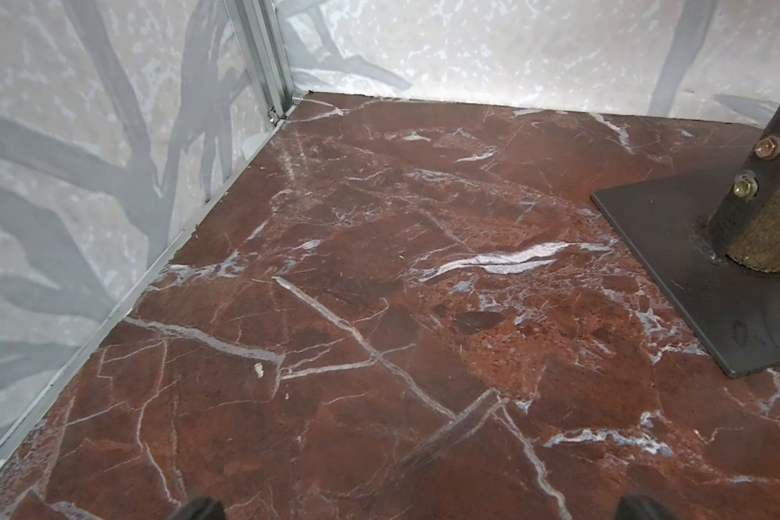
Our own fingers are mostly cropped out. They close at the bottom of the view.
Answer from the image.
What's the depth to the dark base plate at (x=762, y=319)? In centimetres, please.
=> The dark base plate at (x=762, y=319) lies at roughly 21.8 cm from the camera.
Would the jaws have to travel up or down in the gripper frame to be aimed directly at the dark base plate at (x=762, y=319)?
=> To aim directly at the dark base plate at (x=762, y=319), the end effector must shift, in its own frame, down.
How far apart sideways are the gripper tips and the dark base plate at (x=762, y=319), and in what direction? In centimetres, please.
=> Relative to the jaws, the side-to-side position of the dark base plate at (x=762, y=319) is 18.4 cm to the right.
